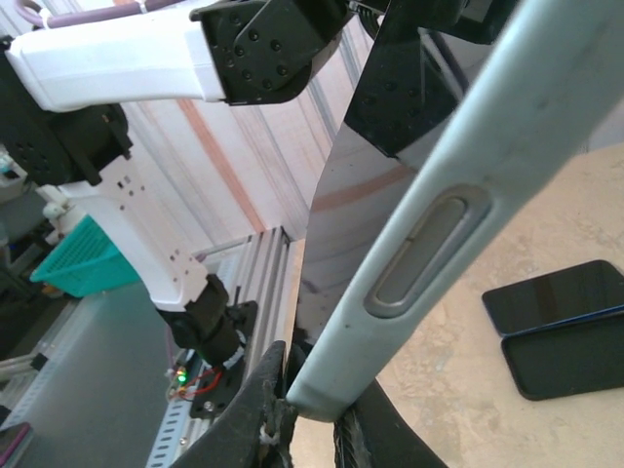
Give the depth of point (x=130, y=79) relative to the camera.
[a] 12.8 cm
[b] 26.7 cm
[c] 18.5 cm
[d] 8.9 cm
b
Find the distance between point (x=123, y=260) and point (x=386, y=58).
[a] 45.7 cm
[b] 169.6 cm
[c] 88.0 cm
c
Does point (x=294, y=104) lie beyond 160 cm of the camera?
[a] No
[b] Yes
a
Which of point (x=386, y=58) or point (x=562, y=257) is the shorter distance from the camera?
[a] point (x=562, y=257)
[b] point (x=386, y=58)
b
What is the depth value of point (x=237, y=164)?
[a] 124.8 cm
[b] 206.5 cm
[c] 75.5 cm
c
